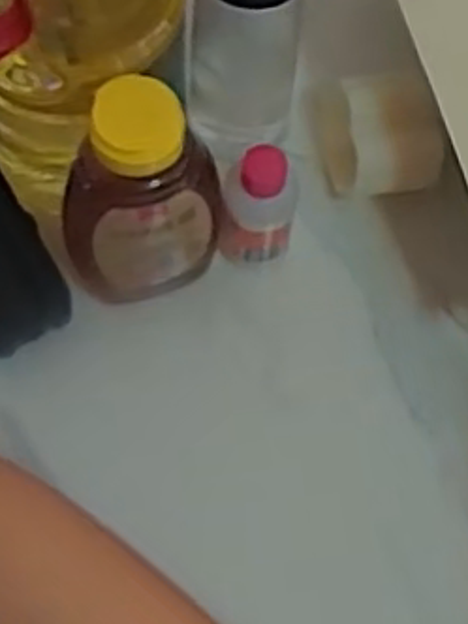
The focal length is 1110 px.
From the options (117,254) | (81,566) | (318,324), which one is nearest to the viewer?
(81,566)

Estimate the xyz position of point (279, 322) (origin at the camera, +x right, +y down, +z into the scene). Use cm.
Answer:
(2.4, 0.5, 60.0)

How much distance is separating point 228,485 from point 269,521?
0.087 feet

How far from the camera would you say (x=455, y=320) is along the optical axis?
0.600 meters

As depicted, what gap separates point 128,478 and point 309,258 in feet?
0.495

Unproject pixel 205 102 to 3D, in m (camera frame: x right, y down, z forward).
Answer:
(-0.016, -0.119, 0.625)

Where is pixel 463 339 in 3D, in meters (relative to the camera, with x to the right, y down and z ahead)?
(0.122, 0.014, 0.597)

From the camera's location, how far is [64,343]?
0.589m

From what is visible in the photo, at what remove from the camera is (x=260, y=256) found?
1.952 ft

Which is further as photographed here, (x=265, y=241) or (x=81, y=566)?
(x=265, y=241)

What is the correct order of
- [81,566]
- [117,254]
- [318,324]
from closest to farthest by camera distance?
1. [81,566]
2. [117,254]
3. [318,324]

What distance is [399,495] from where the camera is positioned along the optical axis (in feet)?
1.854

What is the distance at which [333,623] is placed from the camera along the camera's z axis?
541mm

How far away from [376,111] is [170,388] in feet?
0.604

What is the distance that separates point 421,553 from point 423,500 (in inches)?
1.00

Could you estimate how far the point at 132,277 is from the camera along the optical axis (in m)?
0.572

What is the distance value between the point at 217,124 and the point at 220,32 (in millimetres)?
52

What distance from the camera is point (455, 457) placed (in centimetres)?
57.1

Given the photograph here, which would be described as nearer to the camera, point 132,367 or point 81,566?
point 81,566

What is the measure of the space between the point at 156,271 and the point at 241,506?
0.403 feet

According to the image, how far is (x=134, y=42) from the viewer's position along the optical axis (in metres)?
0.493

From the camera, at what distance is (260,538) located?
1.830ft
